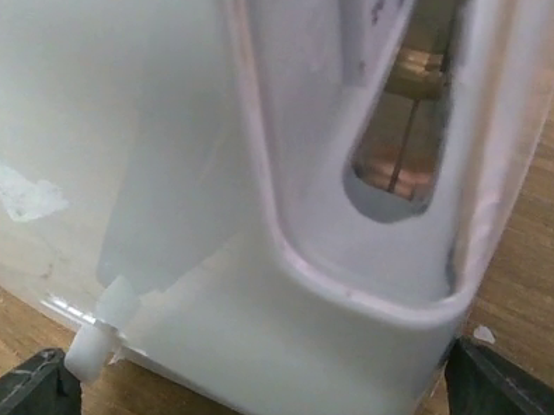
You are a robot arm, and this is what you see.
* **pixel 491,271 observed depth:** 11.9 centimetres.
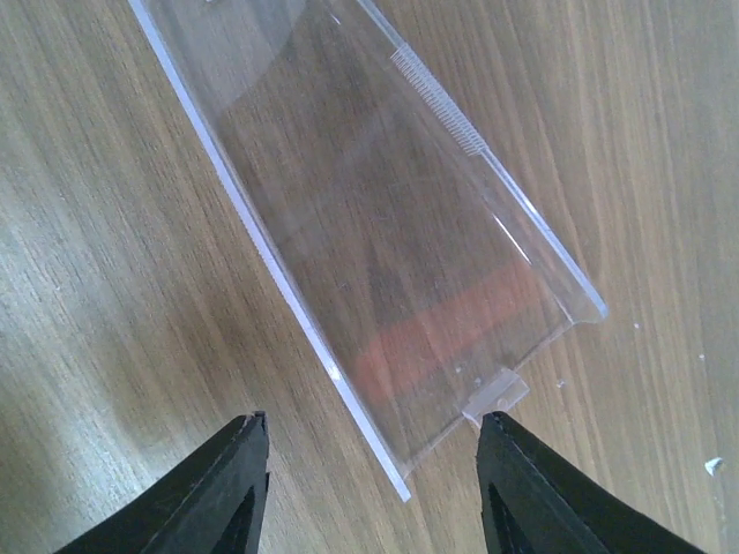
* **pixel 520,245 observed depth:** 13.5 centimetres.
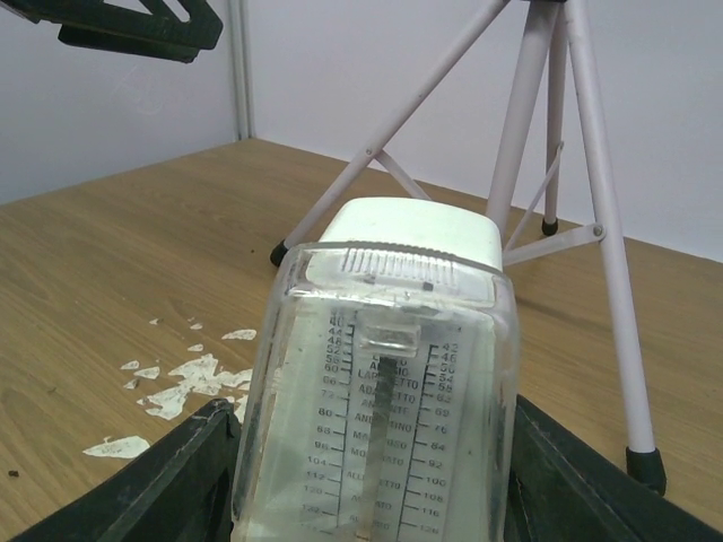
* **pixel 473,391 observed depth:** 7.5 centimetres.
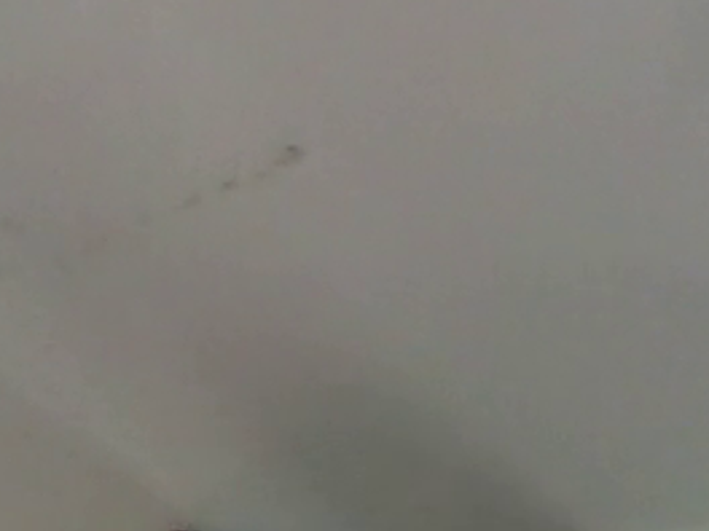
* **pixel 98,427 observed depth:** 9.7 centimetres.
